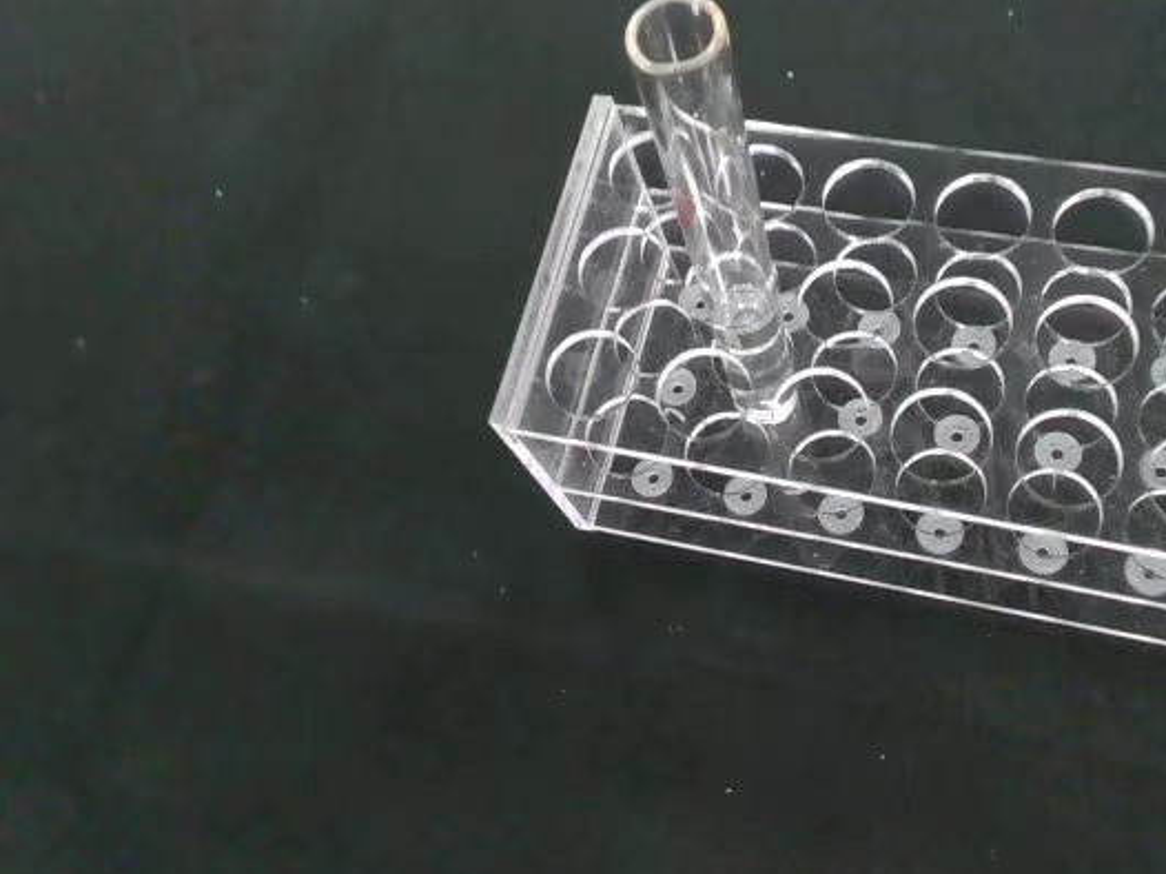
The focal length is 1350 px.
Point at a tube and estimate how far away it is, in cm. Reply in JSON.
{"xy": [712, 198], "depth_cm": 24.8}
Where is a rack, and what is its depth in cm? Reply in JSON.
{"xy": [996, 464], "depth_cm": 32.8}
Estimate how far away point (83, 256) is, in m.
0.394
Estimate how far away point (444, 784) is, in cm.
31.8
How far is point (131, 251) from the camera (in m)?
0.392
